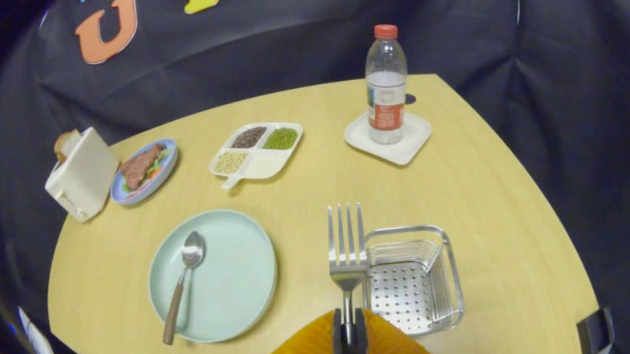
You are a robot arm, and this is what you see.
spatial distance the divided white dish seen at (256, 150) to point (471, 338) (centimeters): 46.5
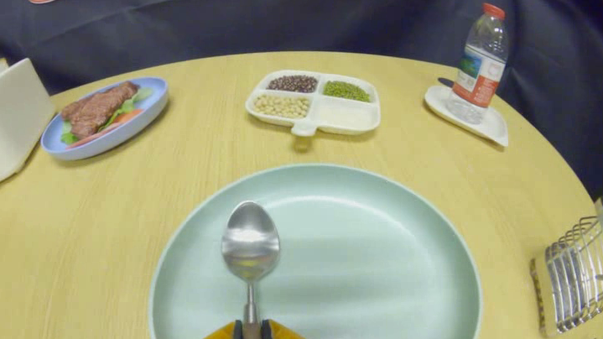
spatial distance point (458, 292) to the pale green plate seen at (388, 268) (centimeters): 5.6
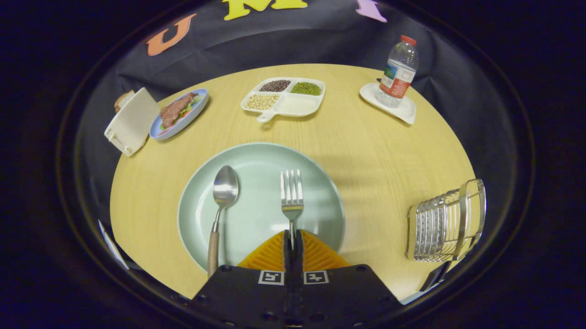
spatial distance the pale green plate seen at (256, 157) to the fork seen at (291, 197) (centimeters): 7.8
